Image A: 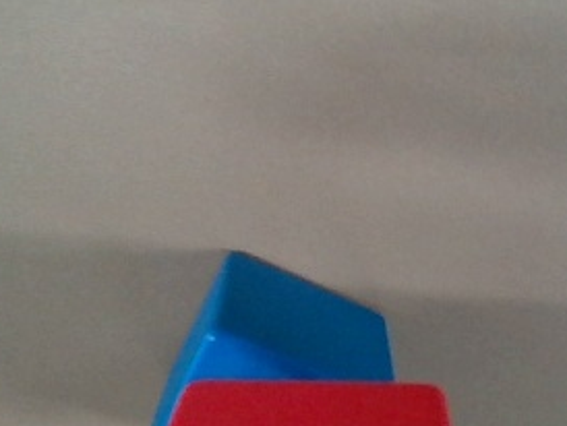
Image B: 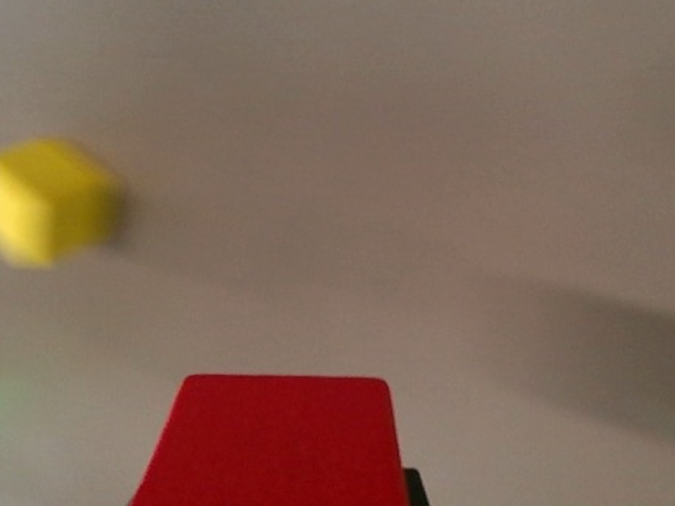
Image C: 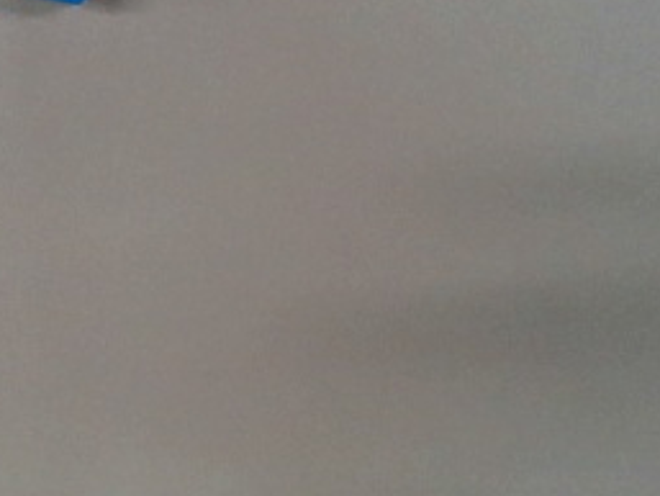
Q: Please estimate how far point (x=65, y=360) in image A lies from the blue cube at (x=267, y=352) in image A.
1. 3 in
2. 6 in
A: 1. 3 in
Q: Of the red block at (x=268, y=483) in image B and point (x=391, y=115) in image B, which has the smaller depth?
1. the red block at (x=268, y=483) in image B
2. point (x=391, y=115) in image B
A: 1. the red block at (x=268, y=483) in image B
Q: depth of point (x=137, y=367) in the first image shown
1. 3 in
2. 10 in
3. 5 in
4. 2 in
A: 2. 10 in
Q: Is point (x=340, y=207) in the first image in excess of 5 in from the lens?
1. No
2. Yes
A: 2. Yes
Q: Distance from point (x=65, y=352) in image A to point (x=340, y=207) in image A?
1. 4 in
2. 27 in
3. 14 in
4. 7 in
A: 1. 4 in
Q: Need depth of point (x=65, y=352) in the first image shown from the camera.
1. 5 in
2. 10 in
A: 2. 10 in
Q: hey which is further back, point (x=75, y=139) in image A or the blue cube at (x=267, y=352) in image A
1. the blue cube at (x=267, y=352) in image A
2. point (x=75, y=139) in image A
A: 2. point (x=75, y=139) in image A
